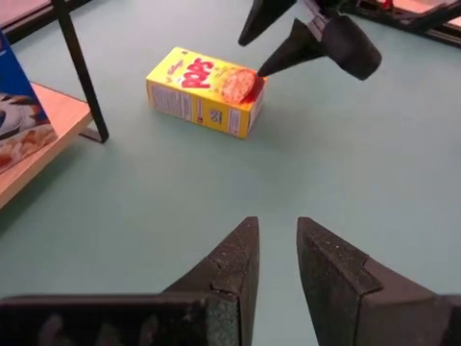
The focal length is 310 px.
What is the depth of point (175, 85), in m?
0.33
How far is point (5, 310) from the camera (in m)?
0.04
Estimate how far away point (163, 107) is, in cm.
35.6
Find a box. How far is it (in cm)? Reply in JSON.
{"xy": [206, 90], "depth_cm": 33.2}
